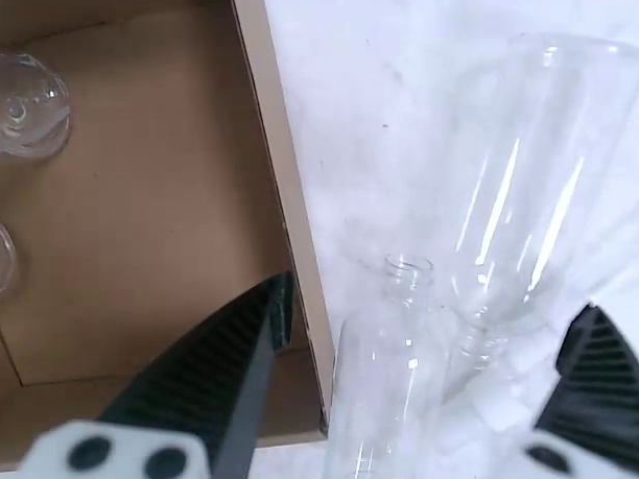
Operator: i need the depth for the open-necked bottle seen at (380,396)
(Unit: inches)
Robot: Looks like 8.1 in.
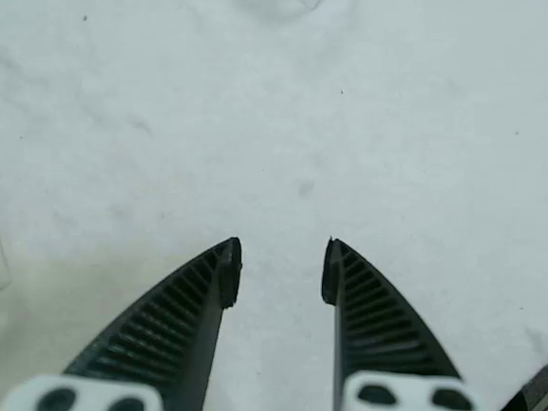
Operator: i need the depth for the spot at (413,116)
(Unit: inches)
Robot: Looks like 9.3 in.
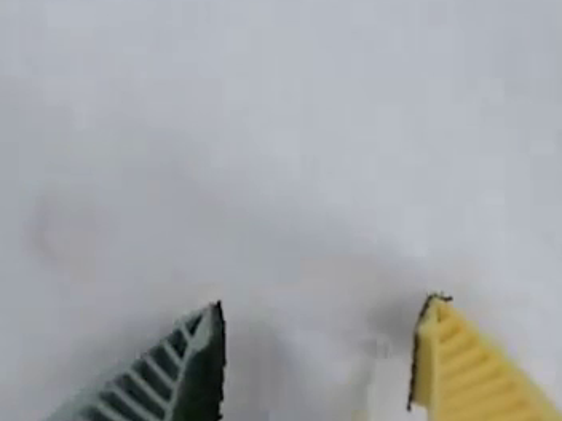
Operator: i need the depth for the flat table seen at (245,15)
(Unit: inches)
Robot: Looks like 5.6 in.
